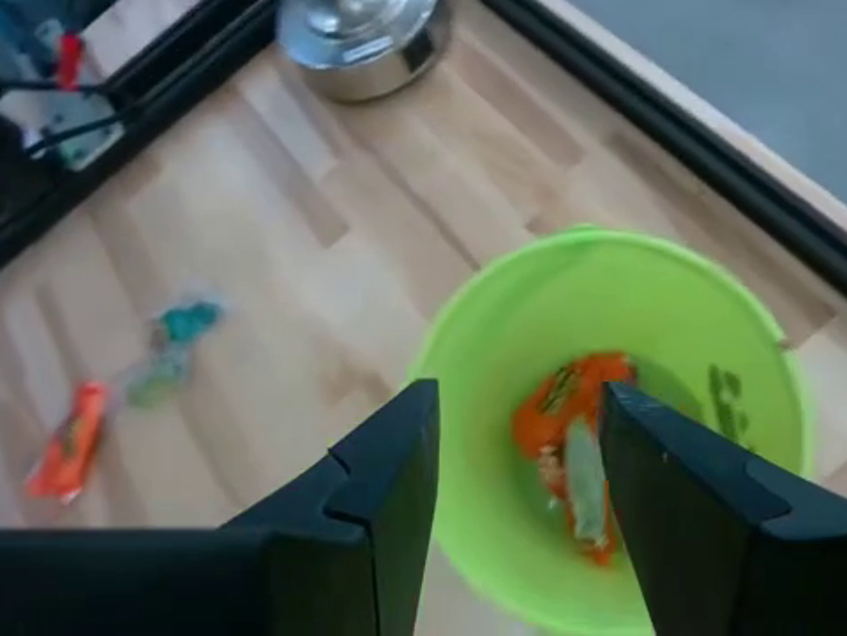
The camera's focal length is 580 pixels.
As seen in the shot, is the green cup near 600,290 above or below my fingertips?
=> In the shot, the green cup near 600,290 is above the fingertips.
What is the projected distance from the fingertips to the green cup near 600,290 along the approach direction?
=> It's 15.6 cm.
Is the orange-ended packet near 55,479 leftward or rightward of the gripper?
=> Left, I think.
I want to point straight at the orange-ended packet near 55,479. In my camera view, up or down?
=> It has to go down to point at the orange-ended packet near 55,479.
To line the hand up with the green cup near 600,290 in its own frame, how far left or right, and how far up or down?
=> The in-plane displacement from the gripper axis to the green cup near 600,290 amounts to 4.5 cm right and 2.7 cm down.
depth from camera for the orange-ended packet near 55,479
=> I'd estimate 38.3 cm.
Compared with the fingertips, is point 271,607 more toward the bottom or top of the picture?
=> Point 271,607 is closer to the bottom edge than the fingertips.
